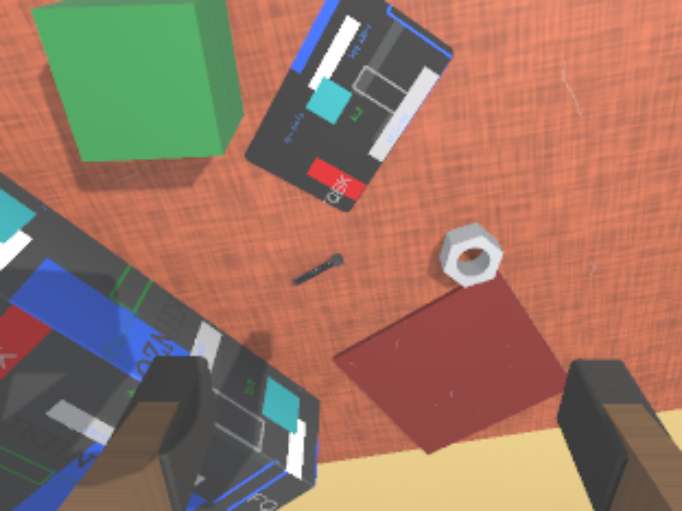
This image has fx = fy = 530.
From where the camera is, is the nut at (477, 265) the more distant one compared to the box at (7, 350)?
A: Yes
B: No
A
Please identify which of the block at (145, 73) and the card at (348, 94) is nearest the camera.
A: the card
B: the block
B
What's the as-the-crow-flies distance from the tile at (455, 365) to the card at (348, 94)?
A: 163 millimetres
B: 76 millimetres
A
